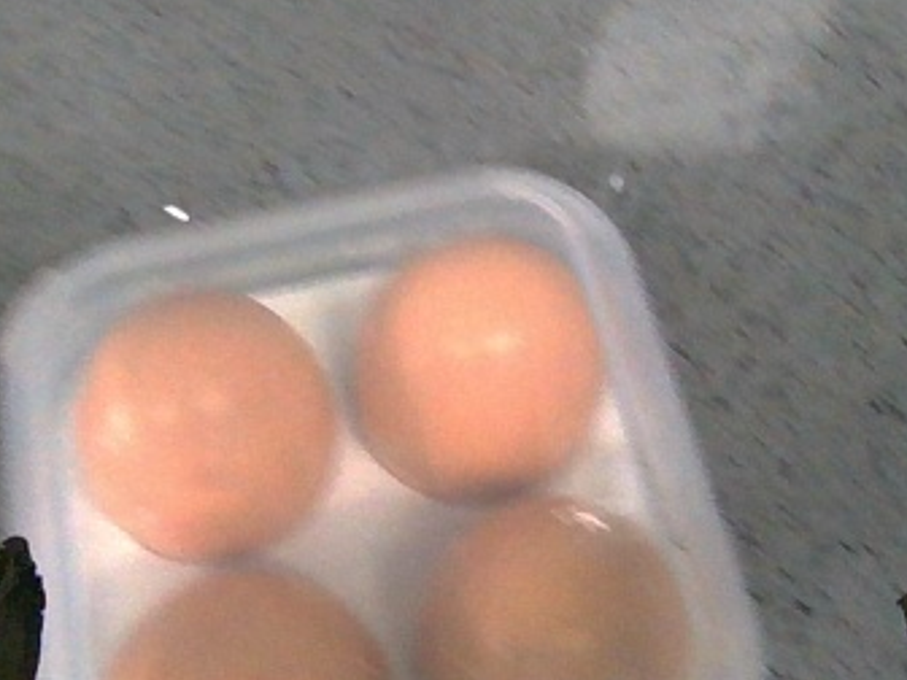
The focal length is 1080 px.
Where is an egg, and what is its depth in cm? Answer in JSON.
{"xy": [206, 406], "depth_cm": 15.1}
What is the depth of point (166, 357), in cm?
15.3
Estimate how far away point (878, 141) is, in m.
0.243
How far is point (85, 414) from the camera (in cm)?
15.3
